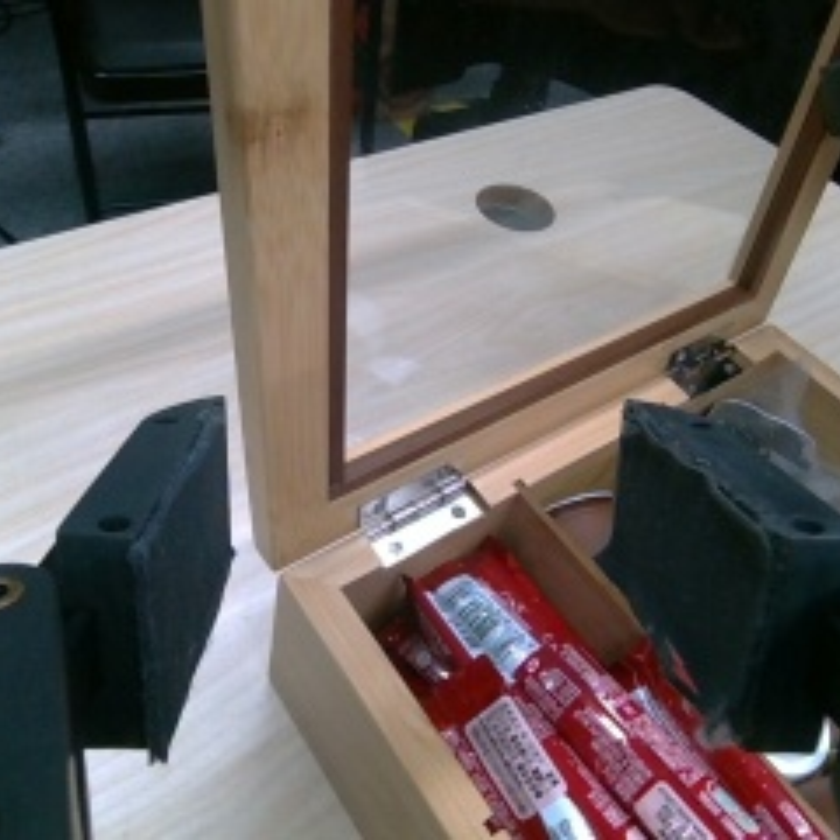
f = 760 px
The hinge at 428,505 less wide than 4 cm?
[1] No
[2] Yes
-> 2
